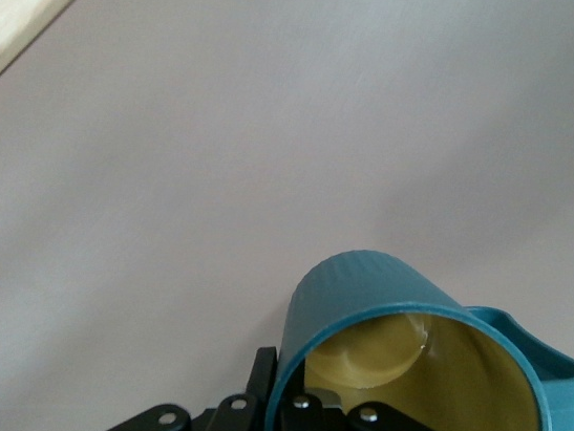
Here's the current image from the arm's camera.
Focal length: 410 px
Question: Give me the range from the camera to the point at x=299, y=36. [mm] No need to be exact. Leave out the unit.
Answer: 307

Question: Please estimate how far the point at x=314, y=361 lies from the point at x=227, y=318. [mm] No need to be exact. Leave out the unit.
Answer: 152

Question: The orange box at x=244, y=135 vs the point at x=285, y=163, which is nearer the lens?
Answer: No orange box in view.

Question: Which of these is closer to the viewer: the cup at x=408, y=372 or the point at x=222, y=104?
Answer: cup at x=408, y=372

